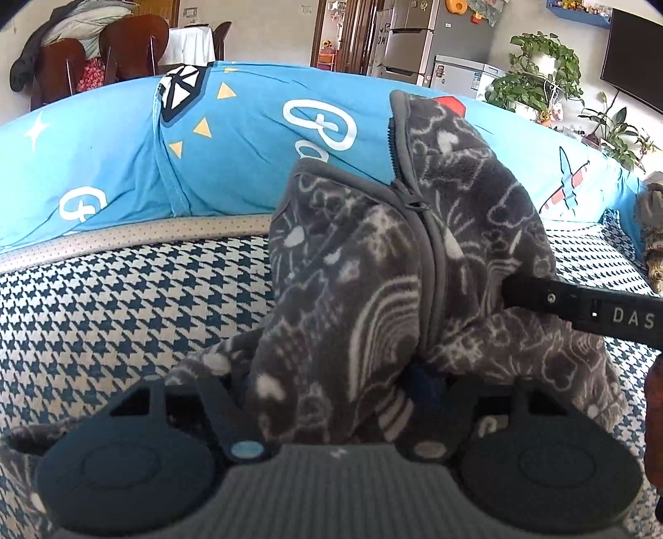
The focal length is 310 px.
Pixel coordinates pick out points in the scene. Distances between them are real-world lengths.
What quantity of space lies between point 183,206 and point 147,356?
0.581 ft

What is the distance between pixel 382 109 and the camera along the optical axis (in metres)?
0.32

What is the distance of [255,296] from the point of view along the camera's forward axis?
10.08 inches

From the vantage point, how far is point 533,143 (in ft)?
1.31

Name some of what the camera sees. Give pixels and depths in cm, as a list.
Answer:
- houndstooth cushion [124,299]: 23.0 cm
- grey fleece zip-up garment [373,265]: 9.8 cm

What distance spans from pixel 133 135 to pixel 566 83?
194.8cm

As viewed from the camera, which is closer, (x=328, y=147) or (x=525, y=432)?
(x=525, y=432)

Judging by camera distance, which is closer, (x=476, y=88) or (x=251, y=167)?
(x=251, y=167)

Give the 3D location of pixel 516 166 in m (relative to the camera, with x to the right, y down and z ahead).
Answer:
(0.284, -0.190, 0.407)

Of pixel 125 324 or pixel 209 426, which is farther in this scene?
pixel 125 324

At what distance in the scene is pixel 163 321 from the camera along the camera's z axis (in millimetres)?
223

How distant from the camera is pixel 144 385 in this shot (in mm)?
77

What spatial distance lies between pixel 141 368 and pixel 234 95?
28.1cm

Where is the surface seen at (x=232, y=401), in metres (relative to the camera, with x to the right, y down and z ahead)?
(-0.028, 0.031, 0.076)

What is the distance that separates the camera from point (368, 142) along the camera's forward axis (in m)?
0.33

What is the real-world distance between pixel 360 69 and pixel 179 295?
4.12 metres

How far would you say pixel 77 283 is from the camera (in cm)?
23.1

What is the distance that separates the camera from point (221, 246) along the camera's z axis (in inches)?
11.79
